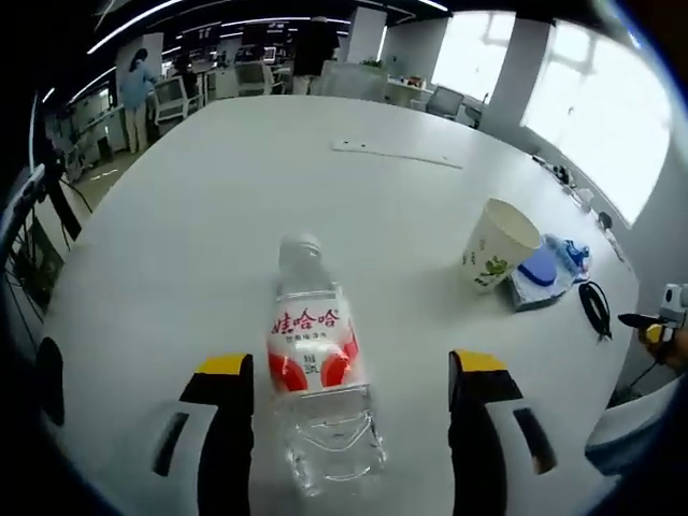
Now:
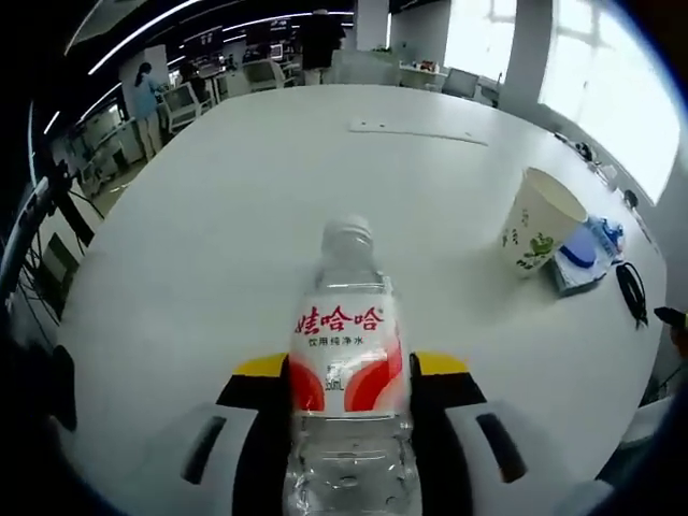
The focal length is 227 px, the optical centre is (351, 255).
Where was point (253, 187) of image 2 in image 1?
[240, 198]
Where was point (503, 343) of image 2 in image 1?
[458, 349]
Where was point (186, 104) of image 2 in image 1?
[175, 98]
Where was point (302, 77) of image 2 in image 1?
[291, 83]
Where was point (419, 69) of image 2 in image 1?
[406, 84]
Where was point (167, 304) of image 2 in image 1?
[159, 302]
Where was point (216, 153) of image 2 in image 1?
[205, 158]
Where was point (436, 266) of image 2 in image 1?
[401, 280]
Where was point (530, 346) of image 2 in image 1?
[484, 353]
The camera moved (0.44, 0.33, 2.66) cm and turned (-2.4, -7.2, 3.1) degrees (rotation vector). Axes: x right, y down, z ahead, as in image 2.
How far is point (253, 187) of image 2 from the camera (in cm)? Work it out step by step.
Match in image 1: (240, 198)
Lens distortion: too large to triangulate
Estimated depth ≈ 23.0 cm
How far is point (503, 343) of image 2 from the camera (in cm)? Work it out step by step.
Match in image 1: (458, 349)
Lens distortion: too large to triangulate
Estimated depth ≈ 12.7 cm
